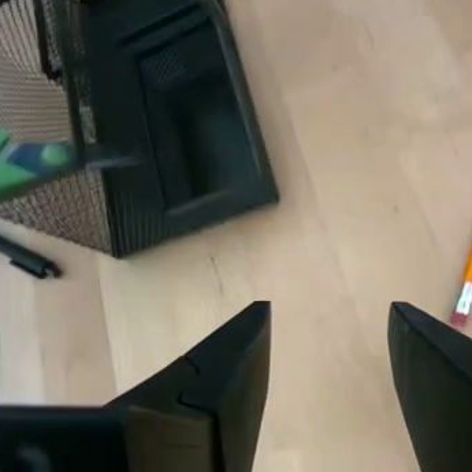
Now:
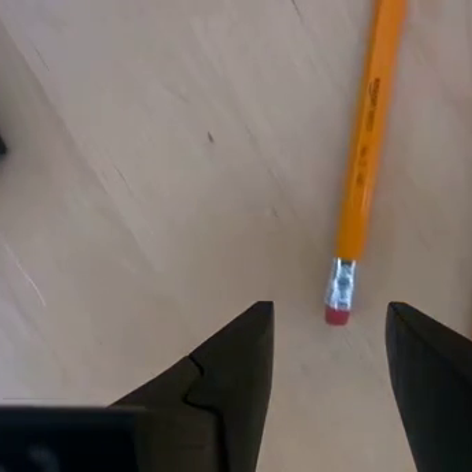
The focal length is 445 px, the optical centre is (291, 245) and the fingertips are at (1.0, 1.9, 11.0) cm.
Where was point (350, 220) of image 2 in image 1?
out of view
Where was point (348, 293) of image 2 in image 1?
[467, 303]
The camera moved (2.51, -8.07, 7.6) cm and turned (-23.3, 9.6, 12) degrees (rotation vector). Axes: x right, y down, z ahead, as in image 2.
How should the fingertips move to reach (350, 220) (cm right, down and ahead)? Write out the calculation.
In image 1: out of view, so can't triangulate
Depth by eye ≈ 12.0 cm
Right of the camera = (x - centre x) × depth / focal length = (350 - 291) × 12.0 / 445 = 1.6 cm
Down from the camera = (y - centre y) × depth / focal length = (220 - 245) × 12.0 / 445 = -0.7 cm
From the fingertips = (right, down, depth) - fingertips = (1.6, -0.7, 12.0) - (1.0, 1.9, 11.0) = (0.6, -2.6, 1.0) cm
Would the fingertips close on that exact spot? no
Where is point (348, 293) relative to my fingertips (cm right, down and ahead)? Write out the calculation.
In image 1: (467, 303)
Lens distortion: small
With the camera's turn undone = (467, 303) rotated by (23.3, -9.6, -12) degrees = (380, 90)
Disparity in y = 90 - 293 = -203 px
Pixels from centre = 90 - 245 = -155 px
Depth = (focal length × move down - pixels from centre × move ahead) / disparity = (445 × (-8.07) - (-155) × 7.6) / (-203) = (-3591.15 - (-1178)) / (-203) = -2413.15 / (-203) = 11.9 cm
Right of the camera = (x - centre x) × depth / focal length = (348 - 291) × 11.9 / 445 = 1.5 cm
Down from the camera = (y - centre y) × depth / focal length = (293 - 245) × 11.9 / 445 = 1.3 cm
From the fingertips = (right, down, depth) - fingertips = (1.5, 1.3, 11.9) - (1.0, 1.9, 11.0) = (0.5, -0.6, 0.9) cm
Would the fingertips close on that exact spot? maybe
